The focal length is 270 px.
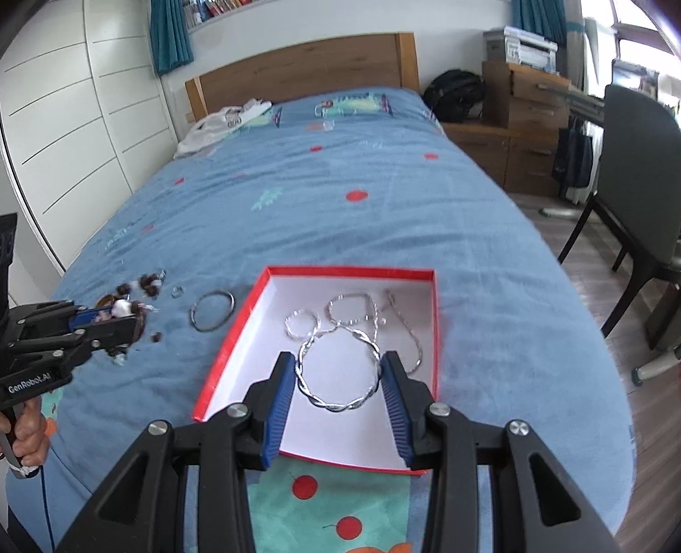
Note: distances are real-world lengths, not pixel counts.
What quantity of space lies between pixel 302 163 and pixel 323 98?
0.844 m

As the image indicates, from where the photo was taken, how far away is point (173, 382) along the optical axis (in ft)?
0.861

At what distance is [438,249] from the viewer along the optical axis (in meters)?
0.358

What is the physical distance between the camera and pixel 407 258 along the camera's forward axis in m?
0.356

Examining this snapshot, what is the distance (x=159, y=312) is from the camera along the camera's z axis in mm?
352

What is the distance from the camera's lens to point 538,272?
308 millimetres

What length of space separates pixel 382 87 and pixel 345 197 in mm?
1181

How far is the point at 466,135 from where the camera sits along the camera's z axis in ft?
4.143

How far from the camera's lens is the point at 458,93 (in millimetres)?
1172

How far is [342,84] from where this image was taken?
4.593 feet

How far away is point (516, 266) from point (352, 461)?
1.028ft

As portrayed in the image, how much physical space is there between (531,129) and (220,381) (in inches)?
71.27

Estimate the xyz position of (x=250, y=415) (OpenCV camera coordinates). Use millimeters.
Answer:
(-28, 43, 74)

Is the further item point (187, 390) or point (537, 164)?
point (537, 164)

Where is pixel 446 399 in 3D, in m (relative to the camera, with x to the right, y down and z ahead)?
(0.094, 0.109, 0.211)

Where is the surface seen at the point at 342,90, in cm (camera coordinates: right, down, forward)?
(1.7, -116.7, 142.0)

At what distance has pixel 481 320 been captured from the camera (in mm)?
263

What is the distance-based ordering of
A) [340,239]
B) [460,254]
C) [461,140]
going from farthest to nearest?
[461,140] > [340,239] > [460,254]

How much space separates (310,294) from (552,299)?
1.028 ft

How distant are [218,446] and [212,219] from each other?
567mm

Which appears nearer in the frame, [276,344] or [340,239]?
[276,344]

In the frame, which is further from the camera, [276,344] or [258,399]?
[276,344]

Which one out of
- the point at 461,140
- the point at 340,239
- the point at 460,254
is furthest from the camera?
the point at 461,140
